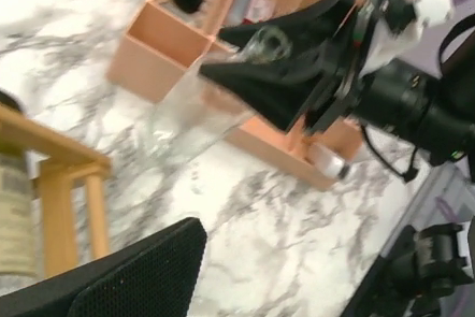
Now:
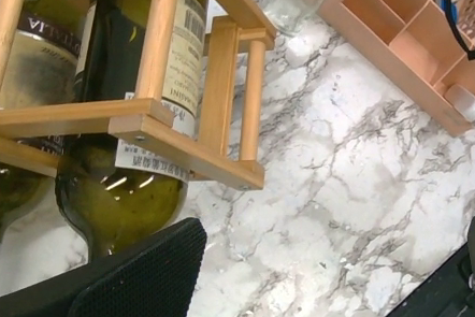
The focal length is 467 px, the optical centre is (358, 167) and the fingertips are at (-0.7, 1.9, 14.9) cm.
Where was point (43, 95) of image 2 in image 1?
out of view
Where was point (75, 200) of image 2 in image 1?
out of view
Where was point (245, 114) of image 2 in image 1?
[93, 246]
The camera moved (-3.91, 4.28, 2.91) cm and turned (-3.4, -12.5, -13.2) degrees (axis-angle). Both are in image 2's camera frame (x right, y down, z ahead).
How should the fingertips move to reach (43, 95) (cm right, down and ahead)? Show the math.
In image 1: out of view, so can't triangulate
Depth by eye ≈ 31.1 cm
Right of the camera ≈ -21.3 cm
Down from the camera ≈ -4.9 cm
Offset = (right, down, depth) − fingertips = (-21.3, -4.9, 31.1) − (-0.7, 1.9, 14.9) = (-20.6, -6.8, 16.2) cm
If I closed now, would that point be between the fingertips? no
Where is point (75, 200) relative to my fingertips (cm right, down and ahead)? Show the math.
In image 1: out of view, so can't triangulate
Depth by eye ≈ 26.4 cm
Right of the camera ≈ -16.2 cm
Down from the camera ≈ 1.9 cm
Offset = (right, down, depth) − fingertips = (-16.2, 1.9, 26.4) − (-0.7, 1.9, 14.9) = (-15.5, 0.0, 11.5) cm
If I closed now, would that point be between the fingertips? no
